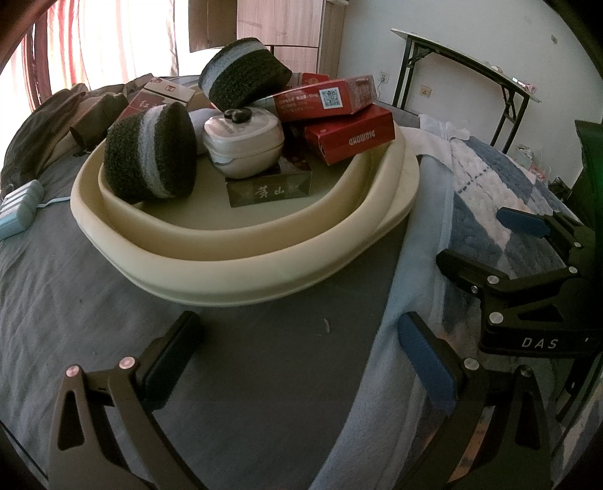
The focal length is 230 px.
For the point at (376, 362) and the point at (293, 84), whose distance to the camera is larger? the point at (293, 84)
How much distance separates the camera from the point at (256, 137)? A rough figure will do. Don't use digits. eleven centimetres
What is the distance between the point at (479, 221) and the point at (456, 368), measured point to point? A rough figure will do. Don't use digits. fourteen centimetres
distance camera the point at (456, 368)
A rough figure will do. Don't use digits. six centimetres
Which of the point at (456, 298) and the point at (164, 409) is the camera farther from? the point at (456, 298)
